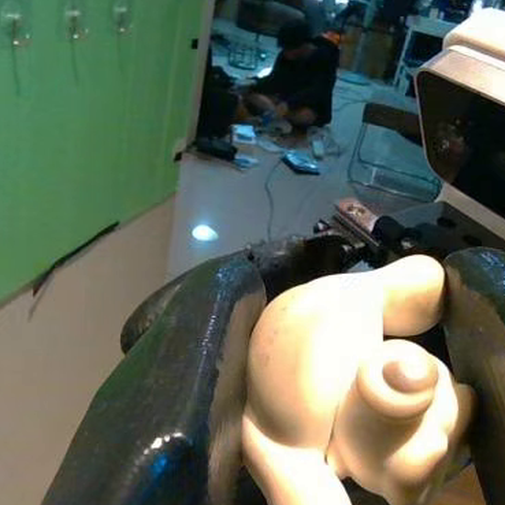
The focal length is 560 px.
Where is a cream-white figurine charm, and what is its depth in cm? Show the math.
Position in the image: (345, 401)
Edge pixels: (322, 277), (374, 492)
Span in pixels = sqrt((374 - 322)**2 + (492 - 277)**2) = 221 px
True span ~ 3.4 cm
Distance from the camera = focal length * true span / span in pixels = 560 * 3.4 / 221 = 8.6 cm
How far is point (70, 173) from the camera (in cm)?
64.8
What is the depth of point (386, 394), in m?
0.077
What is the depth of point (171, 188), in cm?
94.0
